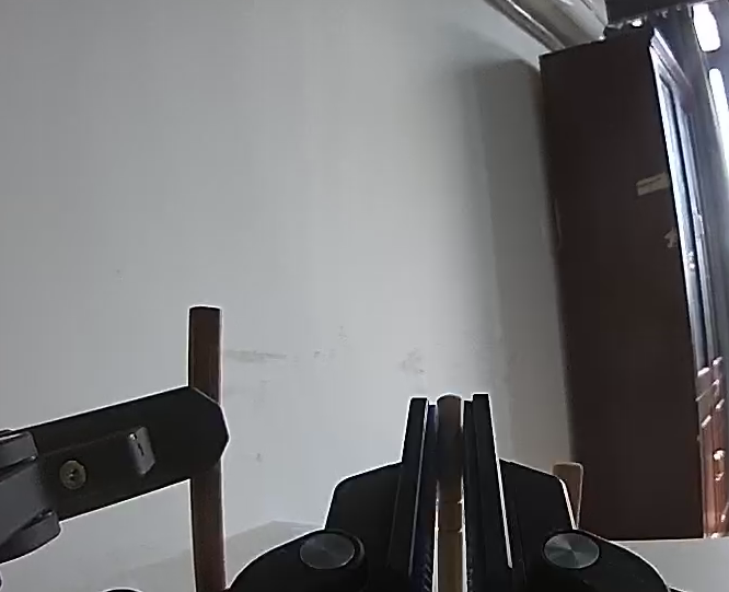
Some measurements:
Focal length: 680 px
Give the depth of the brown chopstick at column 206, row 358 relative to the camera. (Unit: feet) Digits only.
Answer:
0.5
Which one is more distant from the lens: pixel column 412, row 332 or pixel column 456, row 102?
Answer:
pixel column 456, row 102
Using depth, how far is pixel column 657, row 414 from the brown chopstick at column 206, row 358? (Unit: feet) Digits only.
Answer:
7.1
